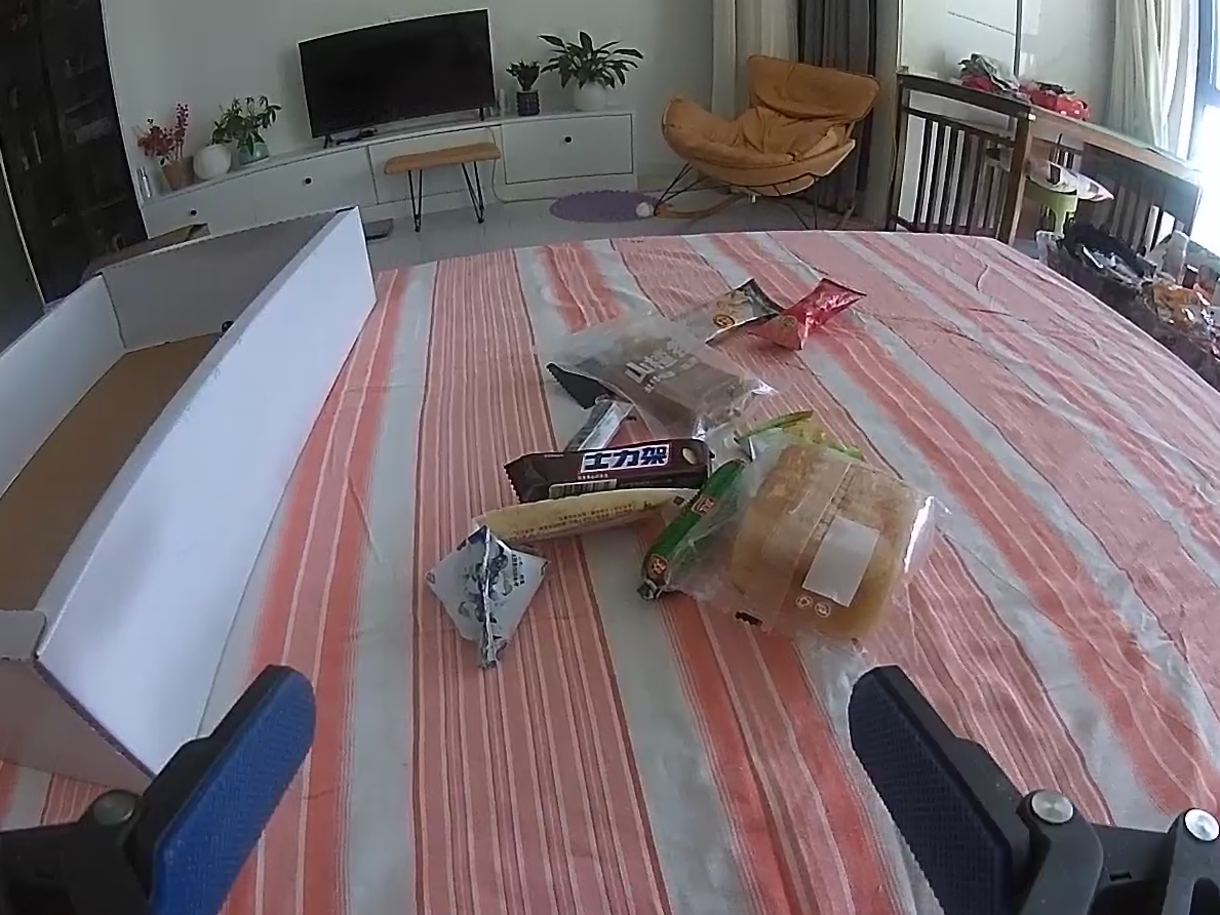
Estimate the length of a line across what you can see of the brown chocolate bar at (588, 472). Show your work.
True size ~ 10.1 cm
Edges: (510, 479), (708, 462)
Size in the image = sqrt((708 - 510)**2 + (479 - 462)**2) = 199 px
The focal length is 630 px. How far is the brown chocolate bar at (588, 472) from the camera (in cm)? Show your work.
Depth = focal length * true size / size in the image = 630 * 10.1 / 199 = 32.0 cm
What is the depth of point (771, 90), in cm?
215.5
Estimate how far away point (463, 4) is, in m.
2.170
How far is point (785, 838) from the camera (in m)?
0.189
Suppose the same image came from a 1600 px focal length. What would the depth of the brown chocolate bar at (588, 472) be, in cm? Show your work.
Depth = focal length * true size / size in the image = 1600 * 10.1 / 199 = 81.2 cm
